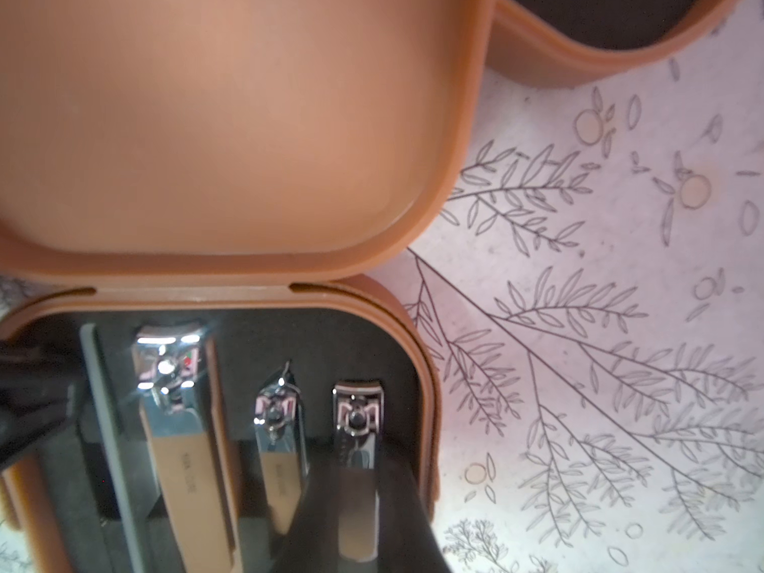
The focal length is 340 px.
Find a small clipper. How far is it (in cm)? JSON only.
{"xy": [280, 433], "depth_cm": 9.2}
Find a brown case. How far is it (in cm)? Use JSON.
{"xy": [166, 143], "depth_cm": 6.9}
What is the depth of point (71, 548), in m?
0.10
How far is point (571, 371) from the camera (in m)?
0.10
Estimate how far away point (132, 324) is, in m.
0.09
